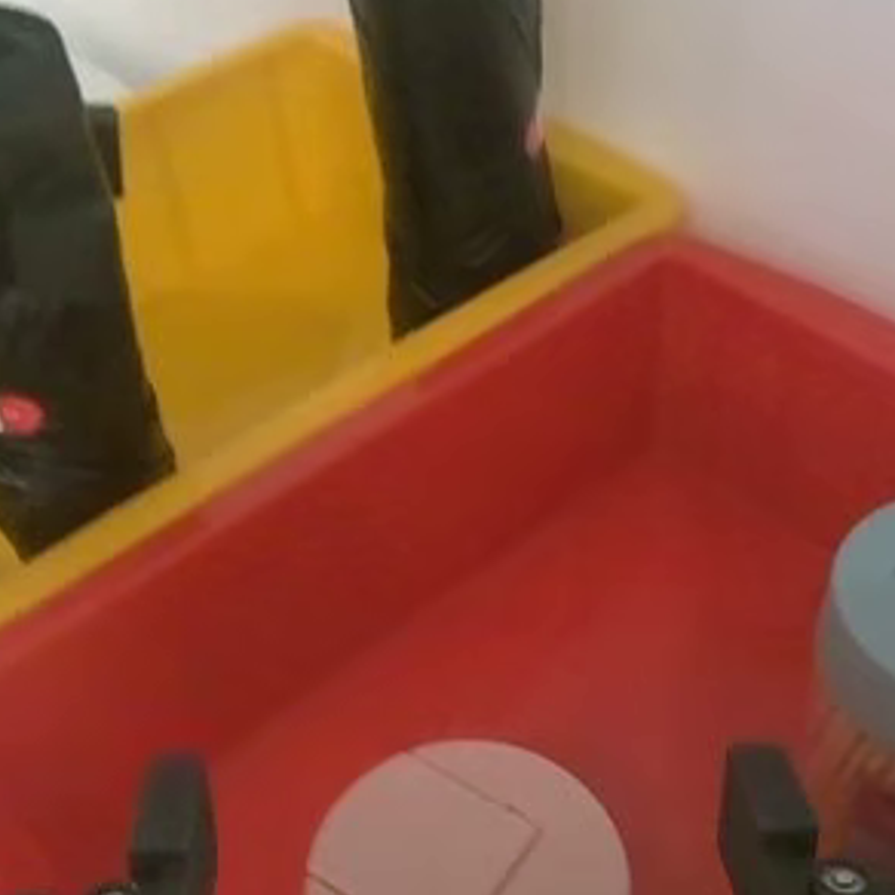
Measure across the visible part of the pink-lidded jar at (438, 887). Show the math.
Physical size: about 4.9 cm
Endpoints: (306, 894), (631, 879)
Size in the image = sqrt((631 - 306)^2 + (894 - 879)^2) = 325 px
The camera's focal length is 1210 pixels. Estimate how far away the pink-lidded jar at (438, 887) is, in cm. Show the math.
Distance = focal length * physical size / size in the image = 1210 * 4.9 / 325 = 18.2 cm
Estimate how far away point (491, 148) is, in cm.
29.8
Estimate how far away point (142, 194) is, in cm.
41.3
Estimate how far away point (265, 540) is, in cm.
27.1
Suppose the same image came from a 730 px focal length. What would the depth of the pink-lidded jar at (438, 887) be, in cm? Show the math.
Distance = focal length * physical size / size in the image = 730 * 4.9 / 325 = 11.0 cm
